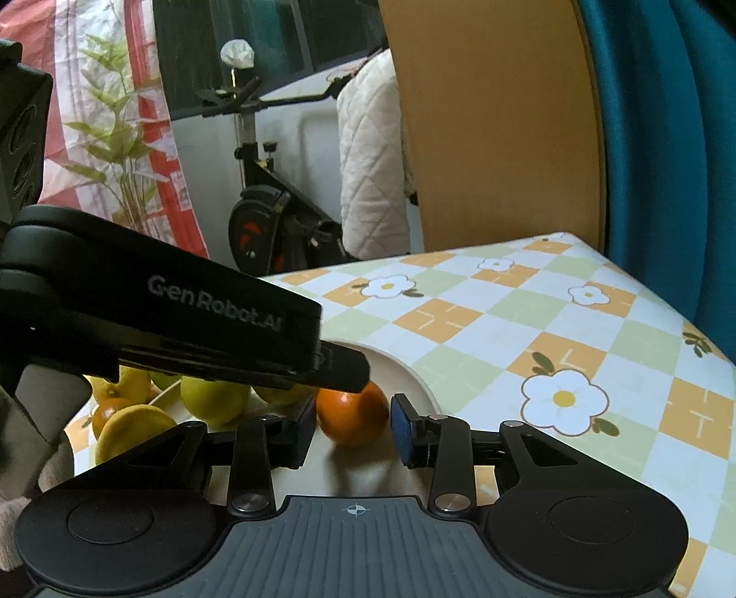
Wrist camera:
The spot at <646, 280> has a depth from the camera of 33.5cm.
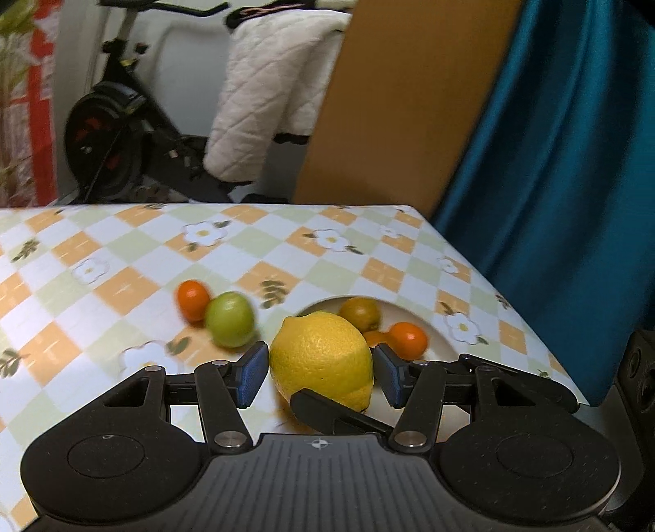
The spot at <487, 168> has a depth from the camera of 54.2cm.
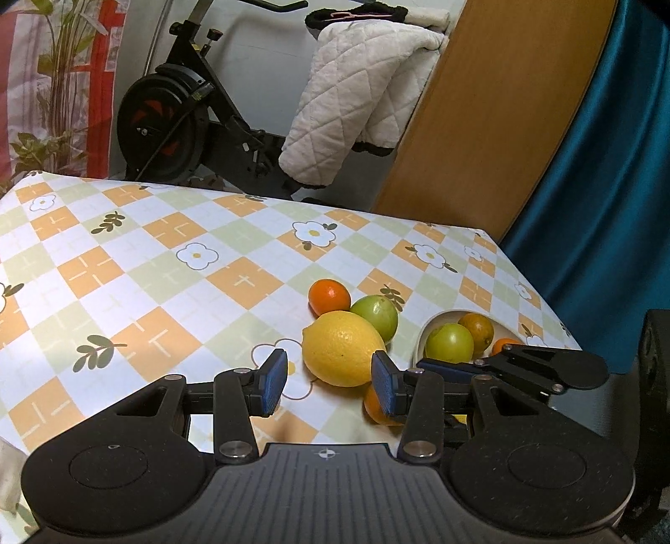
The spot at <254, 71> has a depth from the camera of 103.0cm.
